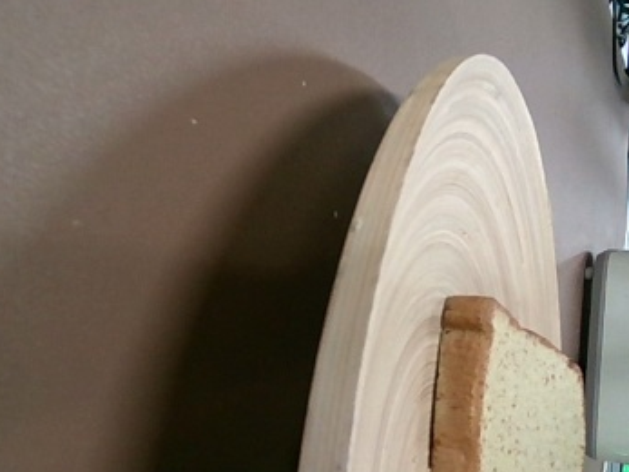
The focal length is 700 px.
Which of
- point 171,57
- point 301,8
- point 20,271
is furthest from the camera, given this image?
point 301,8

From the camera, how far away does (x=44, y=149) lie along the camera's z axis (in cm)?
11.7

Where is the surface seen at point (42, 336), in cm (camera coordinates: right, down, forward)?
(-4.4, 1.7, 11.6)

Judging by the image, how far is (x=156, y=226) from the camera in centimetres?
14.0

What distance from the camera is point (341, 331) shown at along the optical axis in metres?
0.126

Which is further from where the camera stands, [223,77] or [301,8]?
[301,8]

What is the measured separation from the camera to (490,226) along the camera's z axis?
10.48 inches

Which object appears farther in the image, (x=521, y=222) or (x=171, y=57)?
(x=521, y=222)

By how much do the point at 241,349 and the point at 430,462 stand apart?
9.0 cm

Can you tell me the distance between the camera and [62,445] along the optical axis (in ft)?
0.391

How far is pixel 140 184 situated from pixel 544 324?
0.860 ft

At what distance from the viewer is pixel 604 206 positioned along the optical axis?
0.921m

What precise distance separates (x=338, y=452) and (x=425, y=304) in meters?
0.109

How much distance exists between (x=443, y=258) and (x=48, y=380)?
0.140m

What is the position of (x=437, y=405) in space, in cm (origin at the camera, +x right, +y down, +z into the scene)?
(4.0, 5.5, 22.1)

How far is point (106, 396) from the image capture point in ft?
0.419

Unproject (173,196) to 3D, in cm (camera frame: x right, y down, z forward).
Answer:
(-2.8, -0.8, 14.4)

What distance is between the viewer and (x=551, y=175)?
555 mm

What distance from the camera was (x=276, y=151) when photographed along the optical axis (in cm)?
17.8

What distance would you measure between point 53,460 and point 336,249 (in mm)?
108

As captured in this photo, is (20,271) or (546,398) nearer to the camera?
(20,271)

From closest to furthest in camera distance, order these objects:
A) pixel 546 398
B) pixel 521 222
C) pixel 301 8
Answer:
1. pixel 301 8
2. pixel 546 398
3. pixel 521 222

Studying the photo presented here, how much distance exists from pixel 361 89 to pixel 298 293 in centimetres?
7.3
